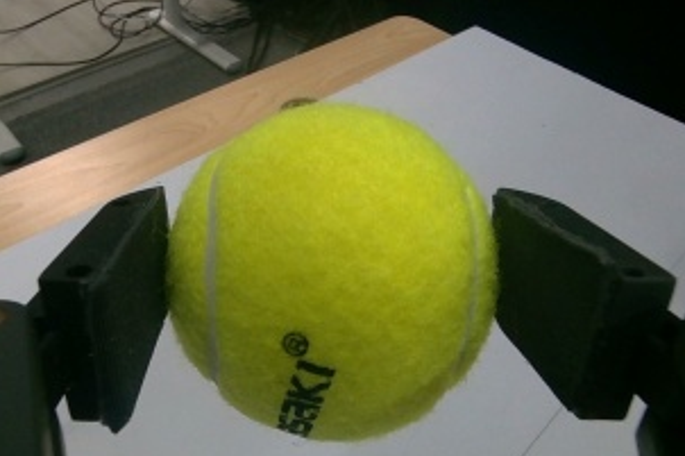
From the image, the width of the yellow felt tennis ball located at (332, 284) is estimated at 0.066 m.
